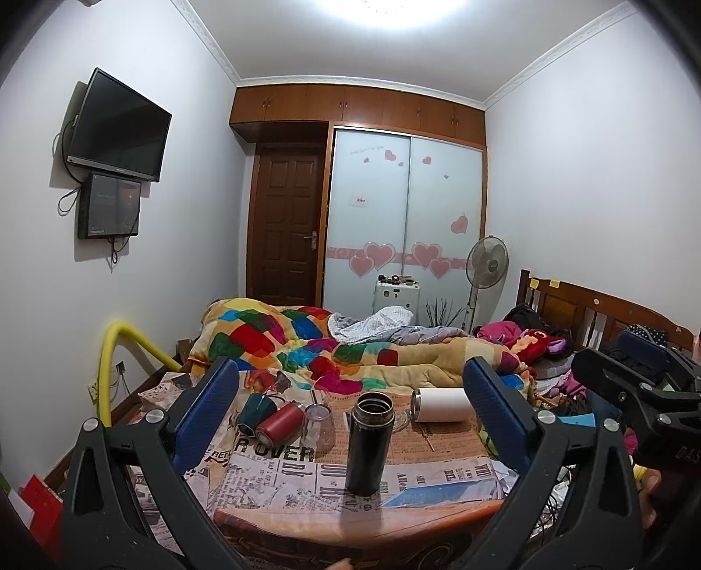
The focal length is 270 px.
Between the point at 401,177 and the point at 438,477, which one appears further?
the point at 401,177

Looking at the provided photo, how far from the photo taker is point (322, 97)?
2135mm

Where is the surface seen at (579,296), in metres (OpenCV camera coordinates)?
(1.273, 0.075, 1.102)

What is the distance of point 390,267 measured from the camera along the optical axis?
8.107 feet

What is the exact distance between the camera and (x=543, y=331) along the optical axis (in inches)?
44.41

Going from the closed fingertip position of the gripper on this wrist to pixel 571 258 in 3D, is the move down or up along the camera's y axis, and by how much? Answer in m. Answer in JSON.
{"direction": "up", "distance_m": 0.179}

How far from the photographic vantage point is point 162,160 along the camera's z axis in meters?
1.188

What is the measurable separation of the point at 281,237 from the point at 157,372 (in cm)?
204.0

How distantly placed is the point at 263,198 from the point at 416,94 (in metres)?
2.044

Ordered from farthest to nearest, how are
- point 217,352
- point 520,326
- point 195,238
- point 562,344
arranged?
point 195,238, point 520,326, point 562,344, point 217,352

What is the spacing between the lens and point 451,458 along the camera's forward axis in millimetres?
445

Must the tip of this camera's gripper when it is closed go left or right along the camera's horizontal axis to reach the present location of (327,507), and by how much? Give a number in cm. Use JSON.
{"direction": "left", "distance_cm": 3.9}

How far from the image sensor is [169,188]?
1.442 metres

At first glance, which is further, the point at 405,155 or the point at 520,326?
the point at 405,155

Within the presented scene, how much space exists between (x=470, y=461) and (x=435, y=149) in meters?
2.551

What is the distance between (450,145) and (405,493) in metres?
2.718

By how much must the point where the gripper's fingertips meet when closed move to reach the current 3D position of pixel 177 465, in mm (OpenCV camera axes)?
(-57, 25, -72)

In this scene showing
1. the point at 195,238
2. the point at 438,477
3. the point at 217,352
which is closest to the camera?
the point at 438,477

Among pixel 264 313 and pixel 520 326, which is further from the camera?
pixel 520 326

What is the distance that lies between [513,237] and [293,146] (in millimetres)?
2530

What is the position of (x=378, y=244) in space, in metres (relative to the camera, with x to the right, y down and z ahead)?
(0.245, -0.351, 2.442)

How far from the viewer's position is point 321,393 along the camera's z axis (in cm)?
79.5

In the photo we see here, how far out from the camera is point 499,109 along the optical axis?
1.907m

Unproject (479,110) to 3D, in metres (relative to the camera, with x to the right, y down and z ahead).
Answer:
(1.362, -1.824, 2.189)

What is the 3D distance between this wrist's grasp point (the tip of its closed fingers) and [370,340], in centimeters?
106.0

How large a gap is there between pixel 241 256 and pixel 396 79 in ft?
8.504

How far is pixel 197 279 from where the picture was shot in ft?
6.645
